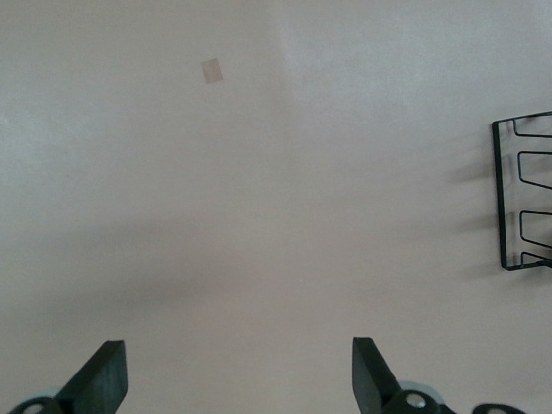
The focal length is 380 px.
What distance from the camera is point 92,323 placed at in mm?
572

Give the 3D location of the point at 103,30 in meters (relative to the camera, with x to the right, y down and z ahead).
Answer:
(-0.233, -0.239, 0.502)

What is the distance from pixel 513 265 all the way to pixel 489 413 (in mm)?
583

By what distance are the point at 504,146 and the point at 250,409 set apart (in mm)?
556

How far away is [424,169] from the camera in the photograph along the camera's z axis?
1.838 feet

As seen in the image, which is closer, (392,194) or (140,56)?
(140,56)

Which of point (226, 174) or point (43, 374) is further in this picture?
point (43, 374)

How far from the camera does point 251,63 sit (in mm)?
521

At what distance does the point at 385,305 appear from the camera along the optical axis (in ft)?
1.946

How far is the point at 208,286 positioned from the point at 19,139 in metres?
0.338

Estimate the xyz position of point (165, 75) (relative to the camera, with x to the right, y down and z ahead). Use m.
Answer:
(-0.151, -0.181, 0.517)

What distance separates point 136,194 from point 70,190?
9.3 cm

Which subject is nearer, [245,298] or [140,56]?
[140,56]

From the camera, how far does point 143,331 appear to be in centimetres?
57.9

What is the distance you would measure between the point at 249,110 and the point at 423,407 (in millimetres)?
475

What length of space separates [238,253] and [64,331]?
29.2cm

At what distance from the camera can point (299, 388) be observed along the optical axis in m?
0.609

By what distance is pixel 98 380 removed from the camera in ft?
0.408

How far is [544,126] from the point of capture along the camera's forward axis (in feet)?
1.831

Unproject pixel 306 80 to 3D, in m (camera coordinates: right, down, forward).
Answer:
(0.041, -0.176, 0.529)

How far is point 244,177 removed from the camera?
1.796 feet
